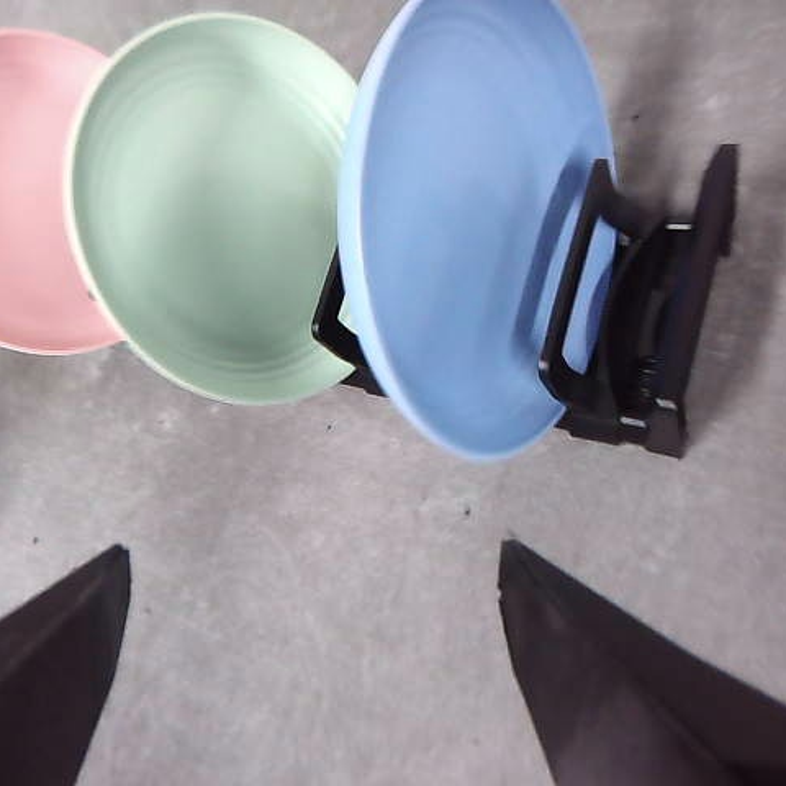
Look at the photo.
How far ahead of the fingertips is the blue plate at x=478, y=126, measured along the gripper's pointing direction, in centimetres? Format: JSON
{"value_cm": 23.8}
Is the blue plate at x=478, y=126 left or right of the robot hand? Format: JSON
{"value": "right"}
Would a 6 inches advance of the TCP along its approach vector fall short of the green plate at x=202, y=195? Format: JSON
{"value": true}
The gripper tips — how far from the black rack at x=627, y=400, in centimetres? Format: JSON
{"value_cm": 27.1}
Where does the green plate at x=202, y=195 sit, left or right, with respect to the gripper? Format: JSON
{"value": "left"}
